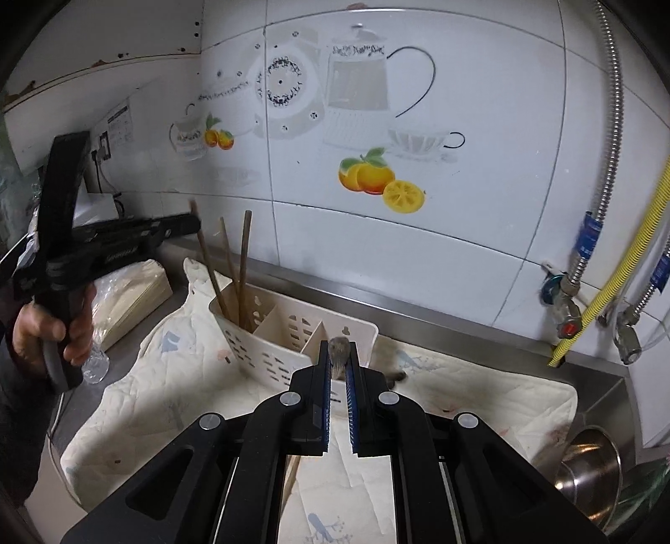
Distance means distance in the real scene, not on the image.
[request] Give an estimate of the distance between the point at (398, 306) and the point at (220, 300). Reply in plain English.
[reply] The distance from the point at (398, 306) to the point at (220, 300) is 23.0 cm.
[request] Is distance camera to the point at (398, 306) smaller than 20 cm?
[reply] No
[request] Between the point at (325, 166) and the point at (176, 211), which is nearer the lens? Reply in plain English.
[reply] Depth-wise, of the point at (176, 211) and the point at (325, 166), the nearer is the point at (325, 166).
